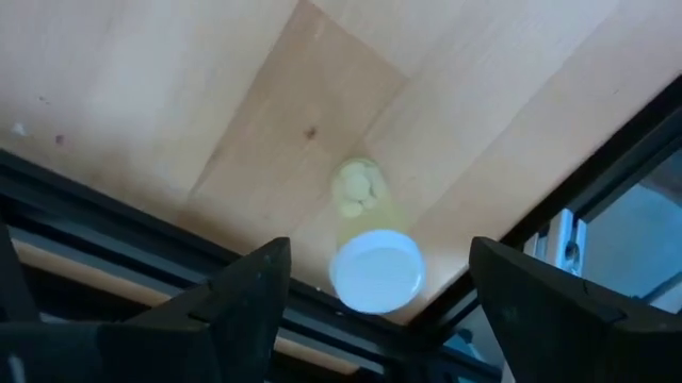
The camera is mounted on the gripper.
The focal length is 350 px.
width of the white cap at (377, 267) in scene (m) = 0.03
